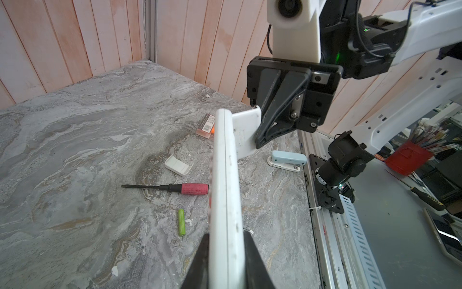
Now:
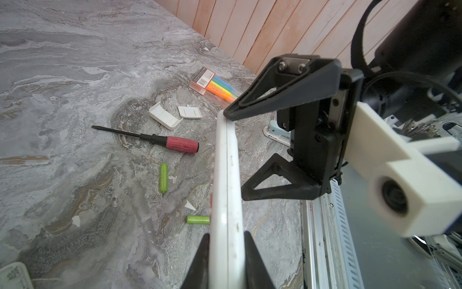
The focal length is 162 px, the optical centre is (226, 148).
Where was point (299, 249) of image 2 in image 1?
[317, 277]
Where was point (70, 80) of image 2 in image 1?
[103, 149]
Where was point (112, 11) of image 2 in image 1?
[130, 84]
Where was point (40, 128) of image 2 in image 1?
[84, 194]
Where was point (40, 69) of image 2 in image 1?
[81, 145]
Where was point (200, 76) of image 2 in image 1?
[205, 123]
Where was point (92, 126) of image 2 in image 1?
[122, 186]
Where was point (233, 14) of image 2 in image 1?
[227, 63]
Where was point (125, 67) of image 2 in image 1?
[143, 129]
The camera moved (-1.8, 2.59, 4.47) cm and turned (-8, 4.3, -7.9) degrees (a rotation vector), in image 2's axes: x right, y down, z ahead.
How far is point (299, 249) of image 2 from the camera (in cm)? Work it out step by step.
In image 1: (317, 277)
Lens distortion: small, but non-square pixels can throw off triangulation
Estimated depth ≈ 29.8 cm
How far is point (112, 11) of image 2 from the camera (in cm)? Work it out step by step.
In image 1: (130, 84)
Lens distortion: small, but non-square pixels can throw off triangulation
Estimated depth ≈ 42.3 cm
